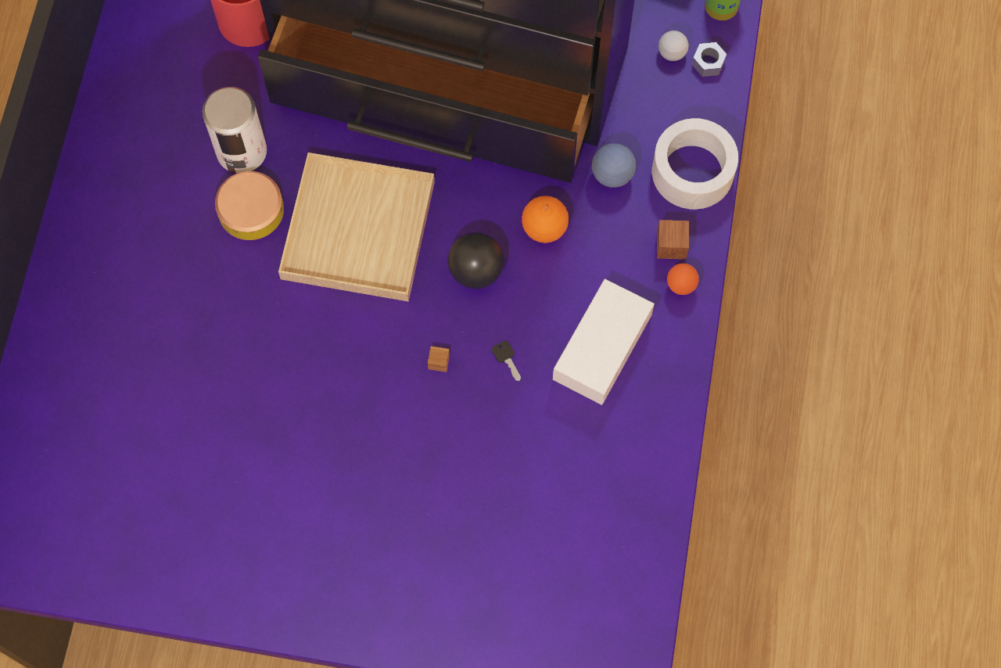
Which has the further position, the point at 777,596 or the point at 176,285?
the point at 777,596

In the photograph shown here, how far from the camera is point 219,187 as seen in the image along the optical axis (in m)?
2.217

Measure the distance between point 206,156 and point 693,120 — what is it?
636mm

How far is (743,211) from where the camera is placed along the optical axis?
289.1 cm

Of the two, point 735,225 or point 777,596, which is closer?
point 777,596

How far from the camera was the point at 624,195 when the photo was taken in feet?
7.264

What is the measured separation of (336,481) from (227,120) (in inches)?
18.38

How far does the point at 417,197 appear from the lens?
86.99 inches

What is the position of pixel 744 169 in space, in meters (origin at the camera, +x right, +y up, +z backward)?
(0.419, 0.282, -2.918)

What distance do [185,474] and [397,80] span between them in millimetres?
589

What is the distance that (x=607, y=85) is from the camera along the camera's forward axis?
6.935 feet

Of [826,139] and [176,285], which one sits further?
[826,139]

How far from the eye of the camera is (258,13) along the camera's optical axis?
2222mm

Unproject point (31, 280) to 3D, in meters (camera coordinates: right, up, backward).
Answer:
(-0.598, 0.068, -2.172)

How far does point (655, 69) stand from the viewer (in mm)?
2278

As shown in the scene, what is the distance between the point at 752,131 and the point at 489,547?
1.166 metres

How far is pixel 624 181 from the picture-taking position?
7.170 ft

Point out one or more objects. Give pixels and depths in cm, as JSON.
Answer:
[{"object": "cube", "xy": [672, 239], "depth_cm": 215.2}, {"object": "ball", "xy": [673, 45], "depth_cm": 224.8}]
